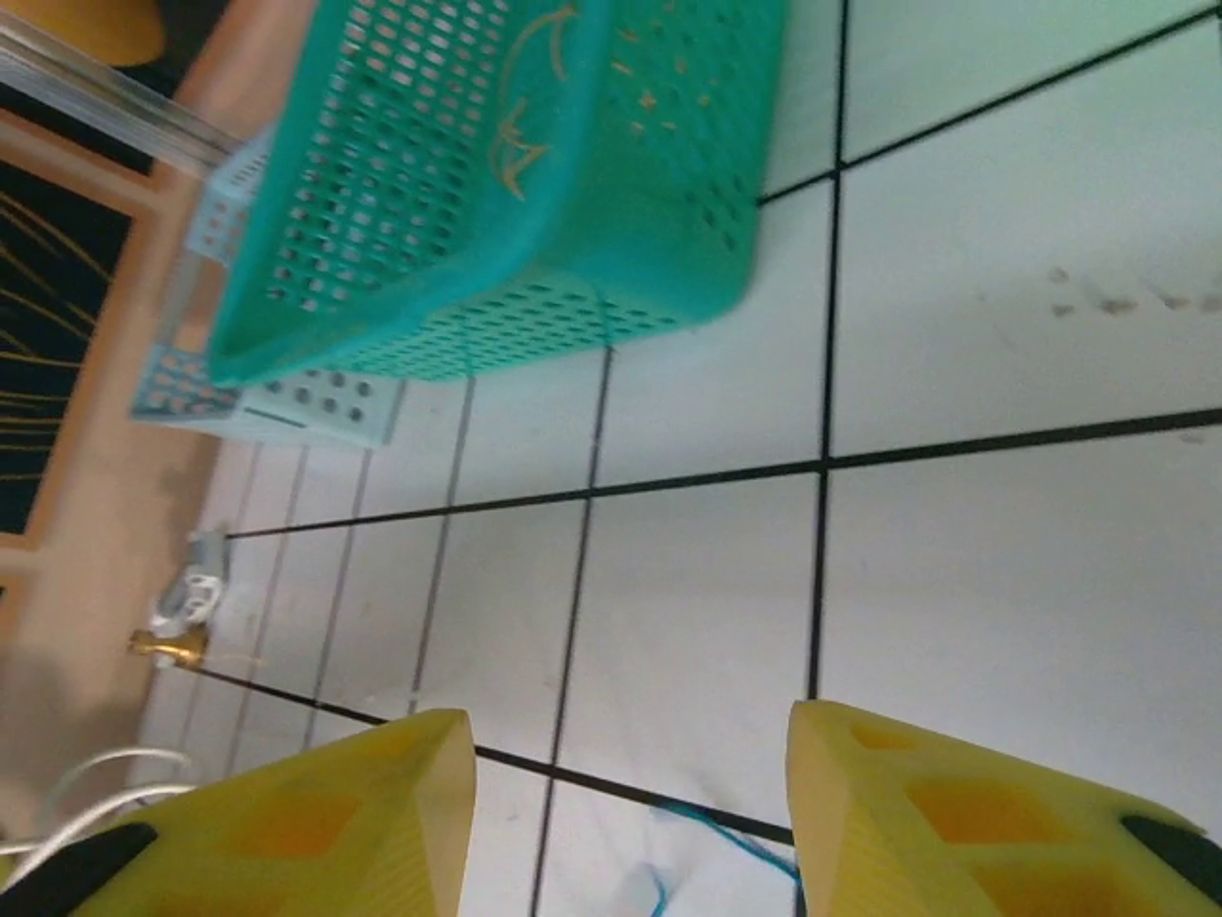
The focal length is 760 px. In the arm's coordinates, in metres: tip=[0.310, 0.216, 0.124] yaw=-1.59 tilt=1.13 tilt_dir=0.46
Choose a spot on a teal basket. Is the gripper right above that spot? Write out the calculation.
Teal basket: pixel (506, 182)
Going straight down, the gripper lands at: (991, 784)
Gap right in the image ≈ -0.171 m
Gap up in the image ≈ 0.303 m
Image right, in the arm's axes = (cos(yaw), sin(yaw)) = (cos(-1.59), sin(-1.59)) = (-0.019, -1.000)
Image up, in the arm's axes = (-sin(yaw), cos(yaw)) = (1.000, -0.019)
Move = gap right × image right + gap up × image up = -0.171 × (-0.019, -1.000) + 0.303 × (1.000, -0.019) = (0.306, 0.165) m
Target = tip + move = (0.310, 0.216) + (0.306, 0.165) = (0.616, 0.381) m
Length of the move = √(0.306² + 0.165²) = 0.348 m
Lined up (within 0.02 m)? 0.348 ≥ 0.02, so no
